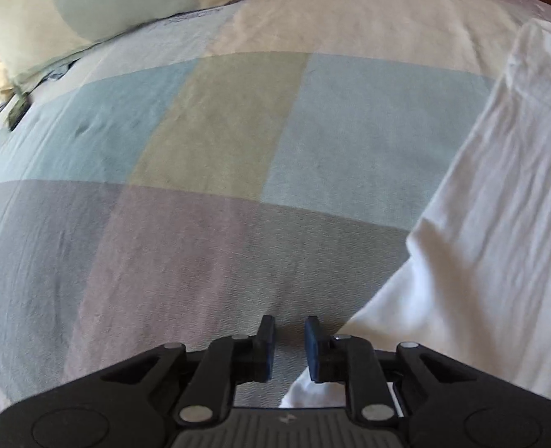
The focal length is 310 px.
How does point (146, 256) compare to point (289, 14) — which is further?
point (289, 14)

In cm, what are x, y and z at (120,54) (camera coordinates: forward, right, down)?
(39.4, -24.7, -27.6)

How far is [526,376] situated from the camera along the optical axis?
0.11 meters

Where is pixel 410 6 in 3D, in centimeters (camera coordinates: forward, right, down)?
(27.9, 15.8, -26.9)

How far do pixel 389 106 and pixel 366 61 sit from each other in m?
0.06

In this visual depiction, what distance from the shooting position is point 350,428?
0.05m

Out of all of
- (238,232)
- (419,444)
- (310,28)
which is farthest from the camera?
(310,28)

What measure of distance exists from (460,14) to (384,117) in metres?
0.23

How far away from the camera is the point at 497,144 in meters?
0.18

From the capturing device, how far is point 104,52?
42.9 cm

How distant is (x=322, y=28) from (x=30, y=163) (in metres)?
0.42

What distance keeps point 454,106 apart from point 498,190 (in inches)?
3.28

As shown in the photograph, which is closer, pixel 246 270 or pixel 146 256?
pixel 246 270

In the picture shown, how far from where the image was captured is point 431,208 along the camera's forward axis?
17.2cm

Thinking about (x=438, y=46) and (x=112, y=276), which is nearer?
(x=112, y=276)

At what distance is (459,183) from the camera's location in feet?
0.56

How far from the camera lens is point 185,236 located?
0.20 m

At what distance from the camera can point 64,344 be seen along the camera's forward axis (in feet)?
0.62

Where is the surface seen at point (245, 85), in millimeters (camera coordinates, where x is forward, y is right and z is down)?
(263, -28, -127)

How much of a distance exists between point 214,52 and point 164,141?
5.23 inches

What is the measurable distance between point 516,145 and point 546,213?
58mm

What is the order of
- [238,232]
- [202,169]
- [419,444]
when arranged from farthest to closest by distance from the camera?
[202,169] > [238,232] > [419,444]

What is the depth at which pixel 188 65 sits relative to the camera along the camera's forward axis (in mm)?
306
